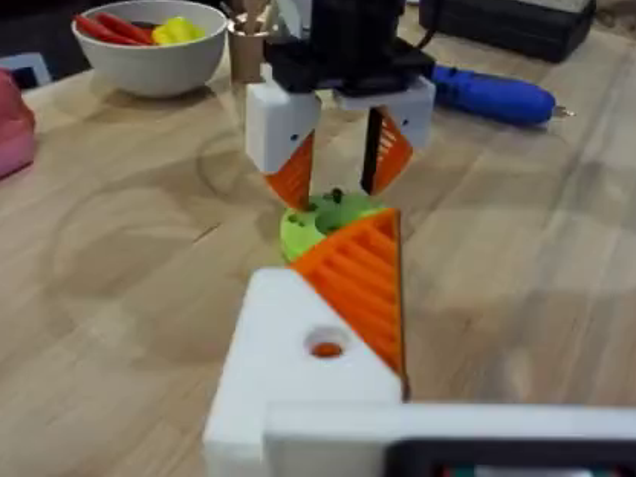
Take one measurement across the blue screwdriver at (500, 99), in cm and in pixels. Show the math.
Physical span ≈ 4.6 cm
Opposite edges: (496, 120), (506, 78)
Span in the image = √((506 - 496)² + (120 - 78)²) = 43 px
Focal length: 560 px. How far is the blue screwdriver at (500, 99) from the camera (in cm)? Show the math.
Distance = focal length · physical span / span in the image = 560 · 4.6 / 43 = 59.9 cm
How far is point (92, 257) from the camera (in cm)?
40.0
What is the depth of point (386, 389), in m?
0.123
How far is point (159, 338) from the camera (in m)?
0.347
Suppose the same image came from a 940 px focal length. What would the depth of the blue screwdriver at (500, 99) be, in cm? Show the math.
Distance = focal length · physical span / span in the image = 940 · 4.6 / 43 = 100.6 cm
